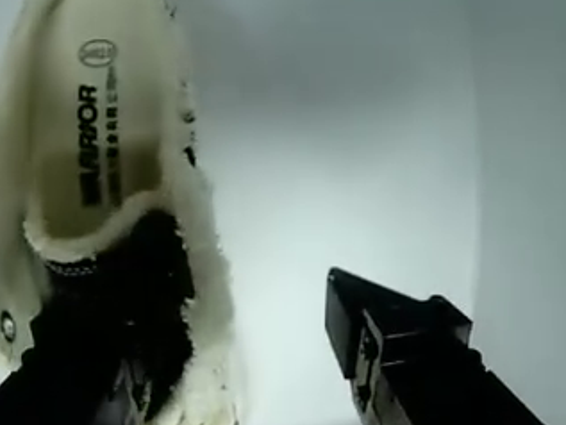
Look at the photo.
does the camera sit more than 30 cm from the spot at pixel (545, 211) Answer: nope
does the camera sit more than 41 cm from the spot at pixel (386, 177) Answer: nope
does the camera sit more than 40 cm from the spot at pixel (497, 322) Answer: nope
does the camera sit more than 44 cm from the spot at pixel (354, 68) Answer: nope
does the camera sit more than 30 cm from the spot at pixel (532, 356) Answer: nope
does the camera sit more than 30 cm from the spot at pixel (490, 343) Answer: nope
